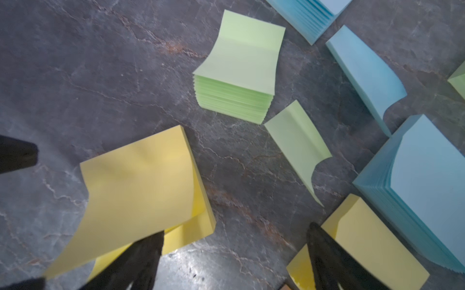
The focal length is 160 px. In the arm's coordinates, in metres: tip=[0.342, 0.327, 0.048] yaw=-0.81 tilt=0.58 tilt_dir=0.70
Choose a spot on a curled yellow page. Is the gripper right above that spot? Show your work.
Curled yellow page: pixel (352, 226)
Going straight down, the gripper lands at: (232, 214)
Error right in the image ≈ 0.089 m
Error up in the image ≈ -0.004 m
Image right, in the arm's axes = (cos(yaw), sin(yaw)) = (cos(-0.81), sin(-0.81)) = (0.689, -0.724)
Image up, in the arm's axes = (-sin(yaw), cos(yaw)) = (0.724, 0.689)
Move = error right · image right + error up · image up = 0.089 · (0.689, -0.724) + (-0.004) · (0.724, 0.689) = (0.058, -0.067) m
Goal = tip + move = (0.342, 0.327) + (0.058, -0.067) = (0.400, 0.260) m
Distance to move = √(0.058² + (-0.067)²) = 0.089 m
Lined up (within 0.02 m)? 0.089 ≥ 0.02, so no
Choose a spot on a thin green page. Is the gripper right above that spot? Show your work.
Thin green page: pixel (291, 128)
Going straight down, the gripper lands at: (232, 214)
Error right in the image ≈ 0.048 m
Error up in the image ≈ 0.065 m
Image right, in the arm's axes = (cos(yaw), sin(yaw)) = (cos(-0.81), sin(-0.81)) = (0.689, -0.724)
Image up, in the arm's axes = (-sin(yaw), cos(yaw)) = (0.724, 0.689)
Move = error right · image right + error up · image up = 0.048 · (0.689, -0.724) + 0.065 · (0.724, 0.689) = (0.080, 0.010) m
Goal = tip + move = (0.342, 0.327) + (0.080, 0.010) = (0.422, 0.337) m
Distance to move = √(0.080² + 0.010²) = 0.081 m
Lined up (within 0.02 m)? 0.081 ≥ 0.02, so no
